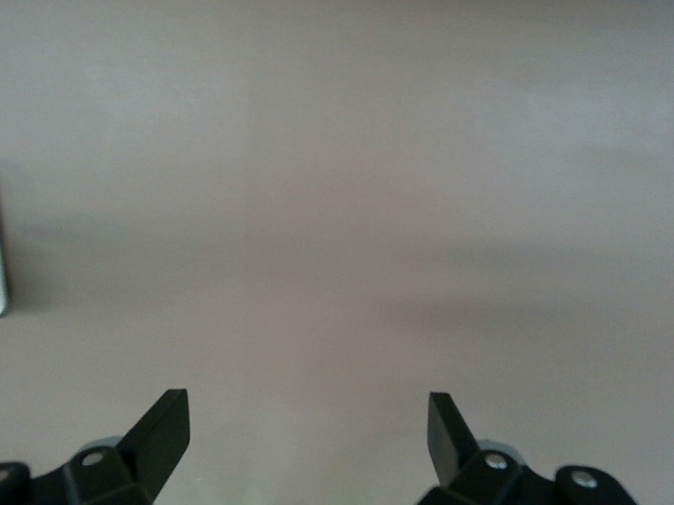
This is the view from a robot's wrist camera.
Estimate how far from the lens pixel (324,119) is. Give it in inches. Tell me briefly.
Answer:
Its depth is about 20.6 inches.
Estimate how far from the lens pixel (582,178) is. Give it in inches. Tell me briefly.
Answer:
Its depth is about 21.6 inches.
Estimate how far from the lens pixel (481,405) is. Give it in inches. Tell me briefly.
Answer:
Its depth is about 24.7 inches.
Estimate how far from the lens pixel (66,285) is. Give it in inches. Tell me briefly.
Answer:
Its depth is about 22.4 inches.
Estimate how far from the lens pixel (542,350) is. Give it in inches. Tell me briefly.
Answer:
Its depth is about 23.9 inches.
Estimate how far from the lens pixel (625,351) is. Give it in inches. Tell me briefly.
Answer:
Its depth is about 24.1 inches.
Could you estimate how far pixel (271,63) is from the camera (inches)? Tell me briefly.
Answer:
19.9 inches from the camera.
